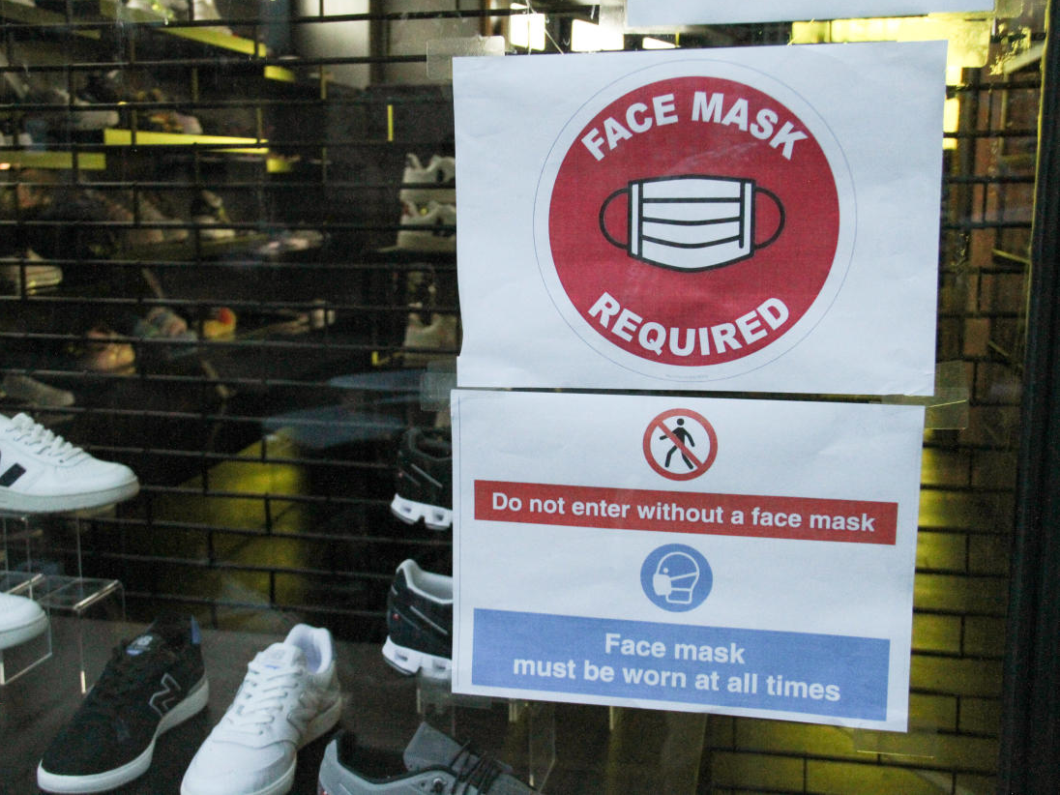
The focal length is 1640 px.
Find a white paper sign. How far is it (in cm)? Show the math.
Position in the image: (700, 219)
Edge pixels: (458, 222), (937, 212)
Size in pixels = sqrt((937 - 458)**2 + (222 - 212)**2) = 479 px
Physical size ~ 29.7 cm
Depth = focal length * physical size / size in pixels = 1640 * 29.7 / 479 = 101.7 cm
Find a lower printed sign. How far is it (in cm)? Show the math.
Position in the image: (687, 552)
Edge pixels: (456, 535), (910, 574)
Size in pixels = sqrt((910 - 456)**2 + (574 - 535)**2) = 456 px
Physical size ~ 28.8 cm
Depth = focal length * physical size / size in pixels = 1640 * 28.8 / 456 = 103.6 cm
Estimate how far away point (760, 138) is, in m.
1.011
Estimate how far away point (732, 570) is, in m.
1.034
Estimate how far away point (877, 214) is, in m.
1.000
